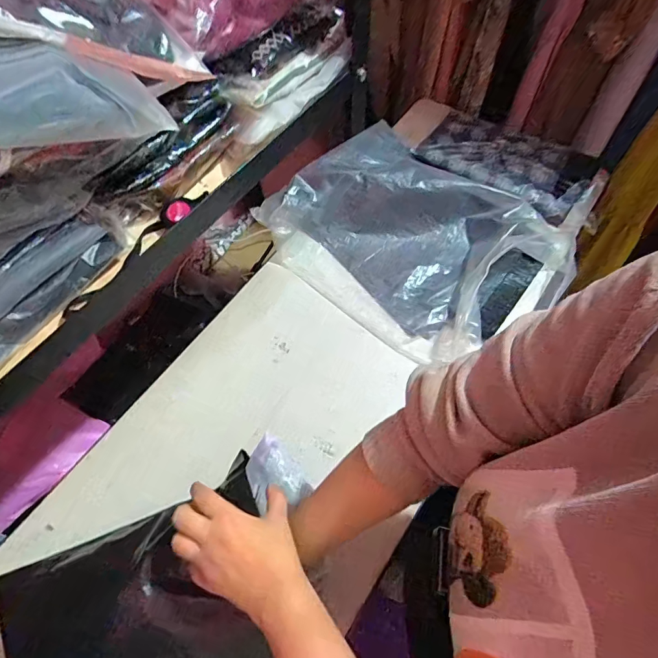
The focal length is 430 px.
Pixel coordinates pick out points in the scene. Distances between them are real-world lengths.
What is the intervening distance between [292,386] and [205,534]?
32.4 centimetres

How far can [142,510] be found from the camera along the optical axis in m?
0.62

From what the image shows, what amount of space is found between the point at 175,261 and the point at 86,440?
52.4cm

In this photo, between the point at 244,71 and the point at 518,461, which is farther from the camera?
the point at 244,71

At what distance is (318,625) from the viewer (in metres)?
0.37

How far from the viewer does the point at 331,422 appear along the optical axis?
0.68 m

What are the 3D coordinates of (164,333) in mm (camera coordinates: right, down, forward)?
(-450, 13, 1187)

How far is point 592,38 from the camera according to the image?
0.78m

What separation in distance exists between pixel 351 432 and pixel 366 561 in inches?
6.88

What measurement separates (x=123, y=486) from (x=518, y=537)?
1.866ft

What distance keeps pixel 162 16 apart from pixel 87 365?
807 mm

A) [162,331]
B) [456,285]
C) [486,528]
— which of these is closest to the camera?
[486,528]

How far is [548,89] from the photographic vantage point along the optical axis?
941 mm

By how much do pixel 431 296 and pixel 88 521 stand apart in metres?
0.62

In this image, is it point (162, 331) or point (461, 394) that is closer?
point (461, 394)

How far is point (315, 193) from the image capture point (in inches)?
30.97

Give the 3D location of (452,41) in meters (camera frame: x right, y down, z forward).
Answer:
(0.284, -0.663, 1.001)

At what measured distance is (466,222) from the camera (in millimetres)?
783

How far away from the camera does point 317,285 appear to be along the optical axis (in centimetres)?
77.2

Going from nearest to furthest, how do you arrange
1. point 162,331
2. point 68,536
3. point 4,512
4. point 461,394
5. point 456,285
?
point 461,394, point 68,536, point 456,285, point 4,512, point 162,331

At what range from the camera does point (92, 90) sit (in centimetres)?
43.1

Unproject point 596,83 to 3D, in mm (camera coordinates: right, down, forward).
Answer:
(566, -519, 921)

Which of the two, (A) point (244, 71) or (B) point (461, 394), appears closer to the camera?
(B) point (461, 394)
